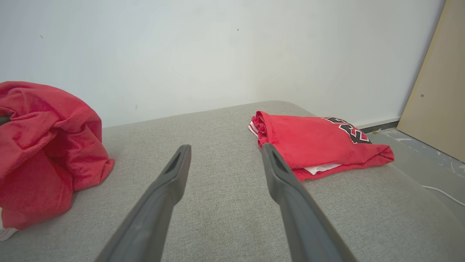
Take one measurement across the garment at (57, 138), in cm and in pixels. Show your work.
Real size ≈ 16.5 cm
Edge pixels: (57, 88), (57, 215)
Size in pixels = 215 − 88 = 127 px
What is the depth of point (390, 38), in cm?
68.0
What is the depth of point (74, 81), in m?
0.527
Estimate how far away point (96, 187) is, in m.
0.258
